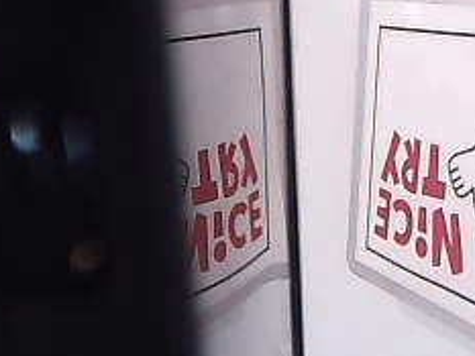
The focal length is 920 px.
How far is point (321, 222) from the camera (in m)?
0.389
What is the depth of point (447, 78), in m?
0.275
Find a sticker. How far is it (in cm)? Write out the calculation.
Location: (453, 108)
Edge pixels: (438, 306), (460, 7)
Size in the image = √((460 − 438)² + (306 − 7)²) = 300 px
Real size ≈ 9.0 cm
Depth = focal length × real size ÷ size in the image = 920 × 9.0 ÷ 300 = 27.6 cm
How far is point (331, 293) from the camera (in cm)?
38.0
